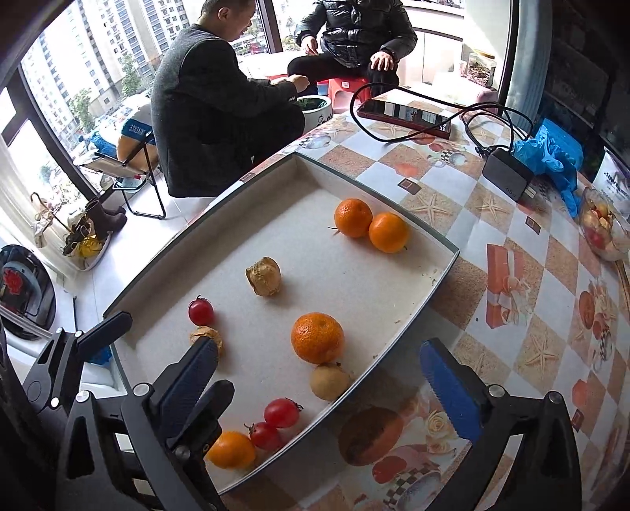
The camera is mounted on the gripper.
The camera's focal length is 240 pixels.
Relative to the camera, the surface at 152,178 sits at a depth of 0.92 metres.
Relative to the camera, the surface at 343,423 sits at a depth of 0.15 metres.
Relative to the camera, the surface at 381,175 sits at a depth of 0.27 metres.
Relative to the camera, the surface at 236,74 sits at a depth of 0.51 metres.
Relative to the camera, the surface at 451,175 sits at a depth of 0.26 metres.
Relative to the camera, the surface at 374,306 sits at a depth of 0.19 metres.
